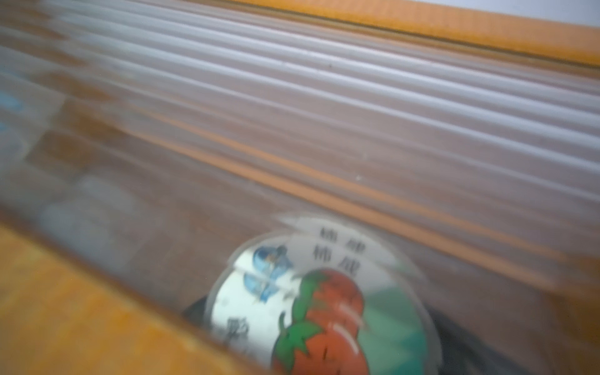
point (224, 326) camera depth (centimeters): 8.3
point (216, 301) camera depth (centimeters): 8.8
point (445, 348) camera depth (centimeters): 7.0
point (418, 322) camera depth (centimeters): 8.3
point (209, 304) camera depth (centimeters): 8.8
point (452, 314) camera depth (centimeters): 17.0
